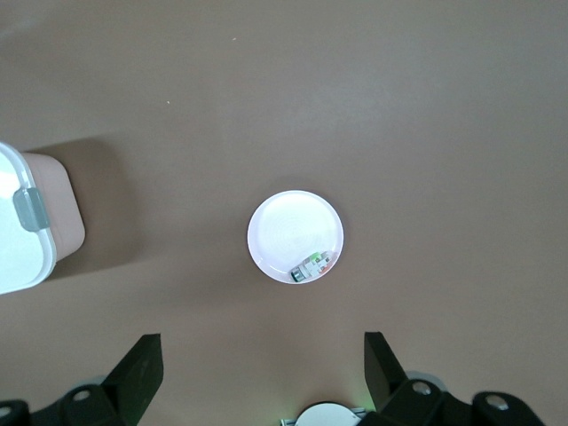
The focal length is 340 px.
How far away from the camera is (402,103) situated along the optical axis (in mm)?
631

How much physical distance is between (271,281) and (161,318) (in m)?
0.24

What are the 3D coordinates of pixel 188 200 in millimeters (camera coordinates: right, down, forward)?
(-189, -28, 669)

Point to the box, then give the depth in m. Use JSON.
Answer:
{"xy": [22, 240], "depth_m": 0.525}

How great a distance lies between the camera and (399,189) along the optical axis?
65.8cm

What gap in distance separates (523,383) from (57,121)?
1085 millimetres

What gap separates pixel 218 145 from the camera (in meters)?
0.65

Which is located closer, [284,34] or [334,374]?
[284,34]

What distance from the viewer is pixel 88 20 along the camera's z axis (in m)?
0.62

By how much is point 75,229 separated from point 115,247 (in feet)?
0.26

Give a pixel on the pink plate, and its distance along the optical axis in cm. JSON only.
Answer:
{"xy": [293, 226], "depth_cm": 66.9}

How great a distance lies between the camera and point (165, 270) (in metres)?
0.69

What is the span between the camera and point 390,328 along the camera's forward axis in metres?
0.71

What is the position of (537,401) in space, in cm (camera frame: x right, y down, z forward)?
(53.9, 40.1, 73.0)

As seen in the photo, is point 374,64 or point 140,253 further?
point 140,253

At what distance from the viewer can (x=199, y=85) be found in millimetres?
632

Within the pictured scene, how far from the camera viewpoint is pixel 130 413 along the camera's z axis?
0.391 feet

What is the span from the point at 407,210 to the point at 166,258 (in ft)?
1.60

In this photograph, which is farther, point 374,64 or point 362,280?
point 362,280
